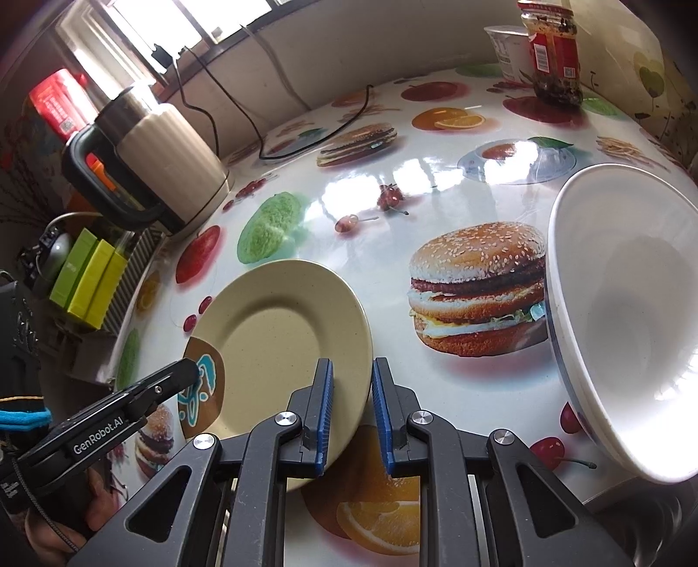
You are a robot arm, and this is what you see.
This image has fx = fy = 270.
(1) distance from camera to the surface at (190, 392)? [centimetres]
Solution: Its depth is about 15.3 centimetres.
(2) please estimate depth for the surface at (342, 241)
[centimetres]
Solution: Somewhere near 19.2 centimetres.
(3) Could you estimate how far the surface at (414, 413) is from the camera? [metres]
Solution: About 0.077 metres.
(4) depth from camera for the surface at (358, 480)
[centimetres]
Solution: The surface at (358, 480) sits about 11.0 centimetres away.
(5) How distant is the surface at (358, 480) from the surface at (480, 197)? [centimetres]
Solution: Roughly 18.9 centimetres.
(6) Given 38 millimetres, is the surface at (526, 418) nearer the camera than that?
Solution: no
